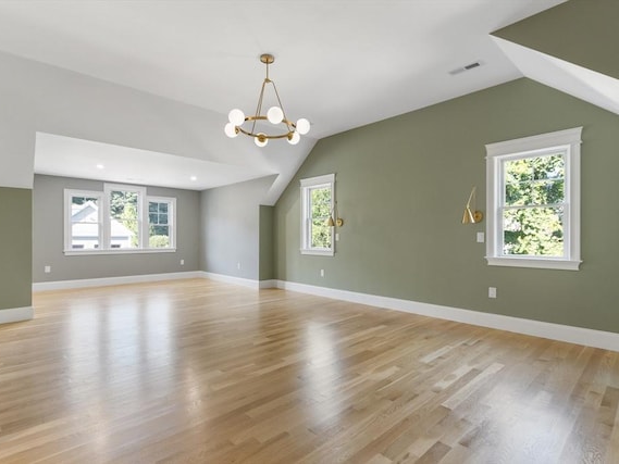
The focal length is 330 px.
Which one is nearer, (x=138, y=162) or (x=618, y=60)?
(x=618, y=60)

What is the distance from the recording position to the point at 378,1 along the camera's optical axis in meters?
2.78

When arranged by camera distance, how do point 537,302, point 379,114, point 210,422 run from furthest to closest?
point 379,114, point 537,302, point 210,422

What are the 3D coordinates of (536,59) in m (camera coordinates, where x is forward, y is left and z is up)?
(3.16, -2.20, 1.67)

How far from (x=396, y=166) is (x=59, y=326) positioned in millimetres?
5390

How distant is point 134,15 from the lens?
9.67 ft

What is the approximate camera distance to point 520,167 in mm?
4189

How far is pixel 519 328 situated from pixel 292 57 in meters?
4.21

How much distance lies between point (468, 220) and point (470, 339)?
5.15 ft

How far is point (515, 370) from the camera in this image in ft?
9.72

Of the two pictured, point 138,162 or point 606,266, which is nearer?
point 606,266

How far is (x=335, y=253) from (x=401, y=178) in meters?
1.96

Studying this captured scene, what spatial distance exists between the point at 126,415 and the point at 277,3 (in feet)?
11.0

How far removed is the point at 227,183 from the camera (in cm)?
832

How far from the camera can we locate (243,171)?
6.79 m

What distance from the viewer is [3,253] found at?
4656mm

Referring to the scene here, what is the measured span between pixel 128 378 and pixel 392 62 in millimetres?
4129

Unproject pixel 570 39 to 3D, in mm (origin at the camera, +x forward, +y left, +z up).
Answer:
(2742, -2194, 1616)

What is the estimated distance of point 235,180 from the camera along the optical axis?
8.03m

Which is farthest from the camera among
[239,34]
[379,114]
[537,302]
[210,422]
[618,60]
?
[379,114]

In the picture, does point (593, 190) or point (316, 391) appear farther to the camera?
point (593, 190)

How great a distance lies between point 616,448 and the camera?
1.87m

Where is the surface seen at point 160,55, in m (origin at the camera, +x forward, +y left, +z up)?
(3.58, 1.60, 1.90)
